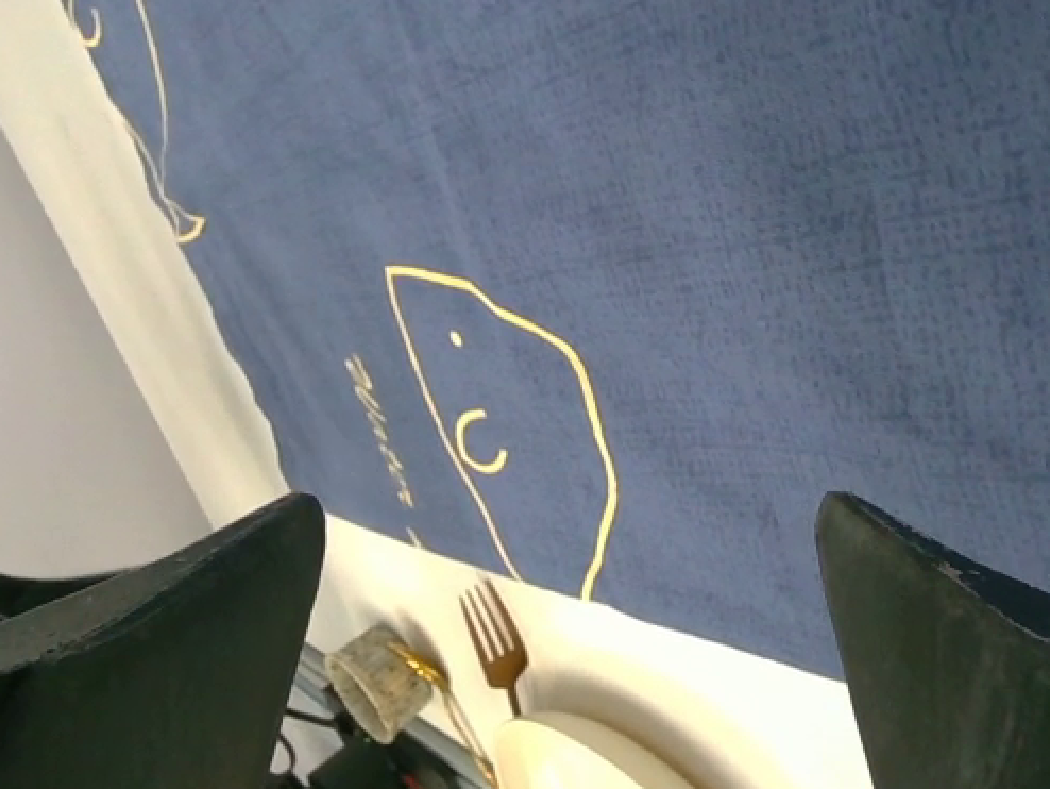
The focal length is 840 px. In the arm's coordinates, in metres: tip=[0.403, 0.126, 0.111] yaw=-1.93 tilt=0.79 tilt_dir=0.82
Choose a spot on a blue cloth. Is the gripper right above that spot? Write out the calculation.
Blue cloth: at (647, 215)
Where the gripper would land: (823, 326)
Gap right in the image ≈ -0.056 m
Gap up in the image ≈ 0.013 m
Image right, in the arm's axes = (cos(yaw), sin(yaw)) = (cos(-1.93), sin(-1.93)) = (-0.352, -0.936)
Image up, in the arm's axes = (-sin(yaw), cos(yaw)) = (0.936, -0.352)
Move = gap right × image right + gap up × image up = -0.056 × (-0.352, -0.936) + 0.013 × (0.936, -0.352) = (0.032, 0.048) m
New position = tip + move = (0.403, 0.126) + (0.032, 0.048) = (0.435, 0.174) m
Length of the move = √(0.032² + 0.048²) = 0.058 m
Lined up (within 0.02 m)? 0.058 ≥ 0.02, so no
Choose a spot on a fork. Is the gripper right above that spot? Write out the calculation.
Fork: at (496, 641)
Where the gripper would land: (823, 326)
Gap right in the image ≈ -0.147 m
Gap up in the image ≈ -0.249 m
Image right, in the arm's axes = (cos(yaw), sin(yaw)) = (cos(-1.93), sin(-1.93)) = (-0.352, -0.936)
Image up, in the arm's axes = (-sin(yaw), cos(yaw)) = (0.936, -0.352)
Move = gap right × image right + gap up × image up = -0.147 × (-0.352, -0.936) + (-0.249) × (0.936, -0.352) = (-0.181, 0.225) m
New position = tip + move = (0.403, 0.126) + (-0.181, 0.225) = (0.222, 0.351) m
Length of the move = √((-0.181)² + 0.225²) = 0.289 m
Lined up (within 0.02 m)? 0.289 ≥ 0.02, so no
